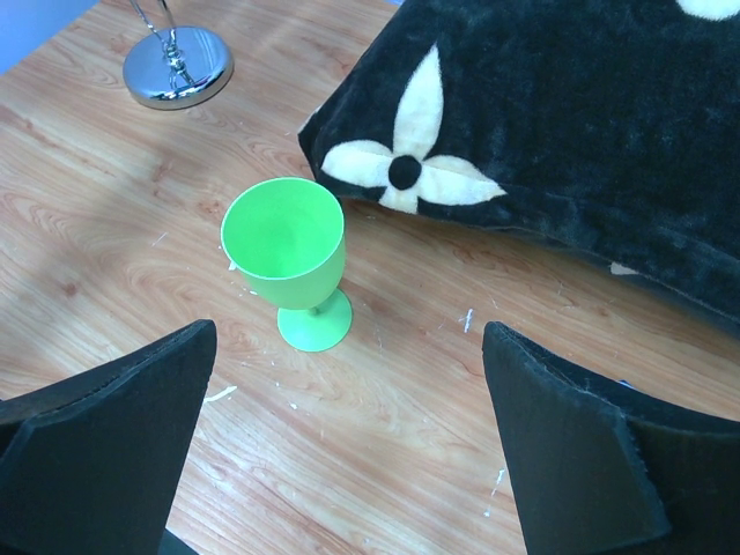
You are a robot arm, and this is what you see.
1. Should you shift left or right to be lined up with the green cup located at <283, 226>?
left
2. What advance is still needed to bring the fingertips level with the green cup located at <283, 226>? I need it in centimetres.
17.5
